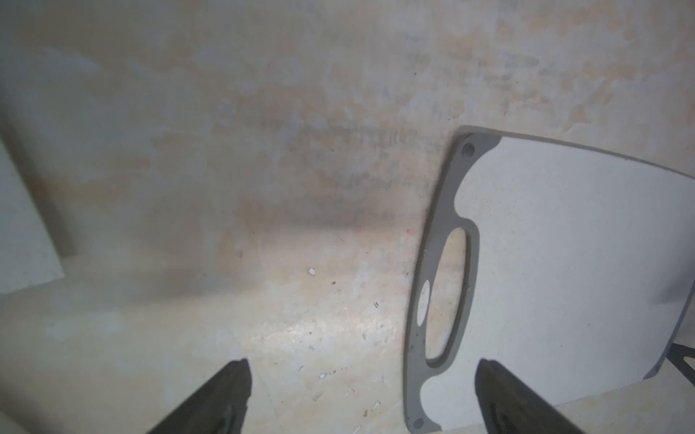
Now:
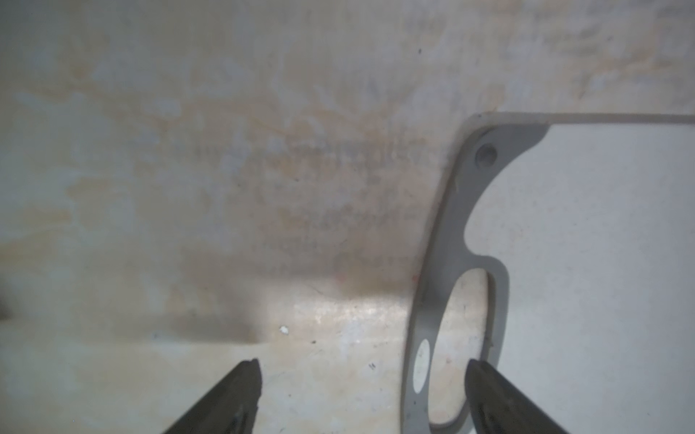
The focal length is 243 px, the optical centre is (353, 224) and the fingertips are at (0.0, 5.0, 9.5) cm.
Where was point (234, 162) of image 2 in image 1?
[289, 132]
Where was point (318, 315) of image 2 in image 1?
[339, 259]
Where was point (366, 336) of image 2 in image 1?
[373, 278]
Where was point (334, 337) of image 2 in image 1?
[349, 278]
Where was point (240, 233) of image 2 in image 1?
[287, 188]
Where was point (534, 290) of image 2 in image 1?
[494, 246]
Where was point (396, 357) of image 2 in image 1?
[393, 296]
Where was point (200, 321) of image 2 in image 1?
[245, 263]
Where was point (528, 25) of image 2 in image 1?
[474, 68]
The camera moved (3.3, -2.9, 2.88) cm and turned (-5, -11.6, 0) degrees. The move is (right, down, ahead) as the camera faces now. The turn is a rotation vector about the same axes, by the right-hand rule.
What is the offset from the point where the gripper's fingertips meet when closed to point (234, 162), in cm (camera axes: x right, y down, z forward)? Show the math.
Same point in image 1: (289, 132)
Lens distortion: small
Corrected for the turn = (289, 132) rotated by (5, 11.6, 0) degrees = (338, 110)
Parallax in x = 338 - 234 = 104 px
Pixels from centre = 338 - 353 = -15 px
Depth = (focal length * move right - pixels from centre * move ahead) / parallax = (243 * 3.3 - (-15) * 2.88) / 104 = (801.9 - (-43.2)) / 104 = 845.1 / 104 = 8.1 cm
Right of the camera = (x - centre x) * depth / focal length = (234 - 353) * 8.1 / 243 = -4.0 cm
Down from the camera = (y - centre y) * depth / focal length = (162 - 224) * 8.1 / 243 = -2.1 cm
From the fingertips = (right, down, depth) - fingertips = (-4.0, -2.1, 8.1) - (0.0, 5.0, 9.5) = (-4.0, -7.1, -1.4) cm
Would the fingertips close on that exact spot? no
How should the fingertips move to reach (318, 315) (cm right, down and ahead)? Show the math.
Same point in image 1: (339, 259)
Lens distortion: small
Corrected for the turn = (339, 259) rotated by (5, 11.6, 0) degrees = (388, 238)
Parallax in y = 238 - 315 = -77 px
Pixels from centre = 238 - 224 = 14 px
Depth = (focal length * move down - pixels from centre * move ahead) / parallax = (243 * (-2.9) - 14 * 2.88) / (-77) = (-704.7 - 40.32) / (-77) = -745.02 / (-77) = 9.7 cm
Right of the camera ~ -1.4 cm
Down from the camera ~ 3.4 cm
From the fingertips = (right, down, depth) - fingertips = (-1.4, 3.4, 9.7) - (0.0, 5.0, 9.5) = (-1.4, -1.6, 0.2) cm
Would the fingertips close on that exact spot? maybe
